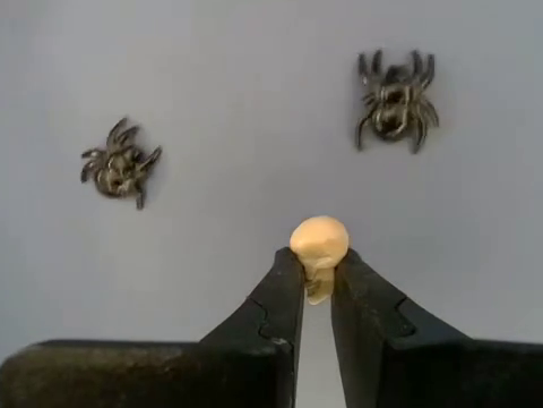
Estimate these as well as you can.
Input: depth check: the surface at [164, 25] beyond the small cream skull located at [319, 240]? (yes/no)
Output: Yes.
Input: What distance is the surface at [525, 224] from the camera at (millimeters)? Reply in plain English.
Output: The distance between the lens and the surface at [525, 224] is 115 millimeters.
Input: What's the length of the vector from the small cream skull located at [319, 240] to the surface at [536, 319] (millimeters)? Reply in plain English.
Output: Going straight from the small cream skull located at [319, 240] to the surface at [536, 319] covers 82 millimeters.
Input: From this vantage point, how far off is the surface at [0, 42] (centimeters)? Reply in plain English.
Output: The z-distance from the camera to the surface at [0, 42] is 12.9 centimeters.
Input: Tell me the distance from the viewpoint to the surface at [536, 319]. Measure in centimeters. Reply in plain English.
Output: Looking through the camera, the surface at [536, 319] is about 11.9 centimeters away.
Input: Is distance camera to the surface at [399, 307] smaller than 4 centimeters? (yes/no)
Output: No.
